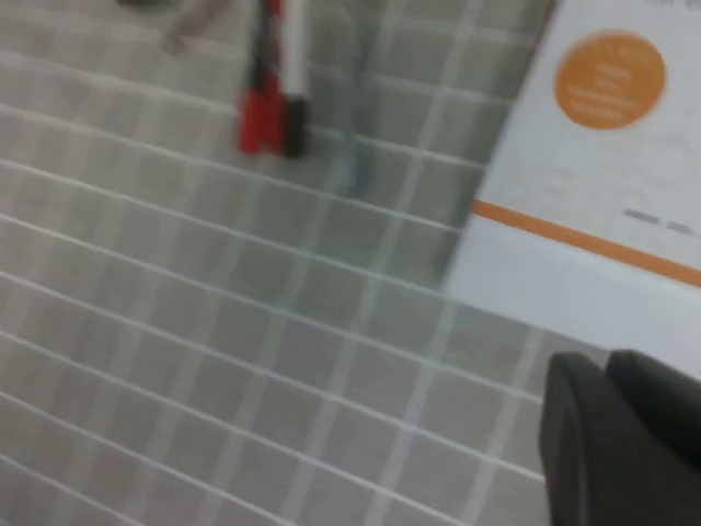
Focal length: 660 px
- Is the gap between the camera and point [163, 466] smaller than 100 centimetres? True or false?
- True
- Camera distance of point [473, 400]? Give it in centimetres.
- 36.2 centimetres
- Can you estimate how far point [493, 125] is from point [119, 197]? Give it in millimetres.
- 248 millimetres
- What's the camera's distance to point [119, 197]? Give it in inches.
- 17.6 inches
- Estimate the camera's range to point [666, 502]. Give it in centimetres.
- 6.7 centimetres
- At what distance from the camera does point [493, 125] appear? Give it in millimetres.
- 376 millimetres
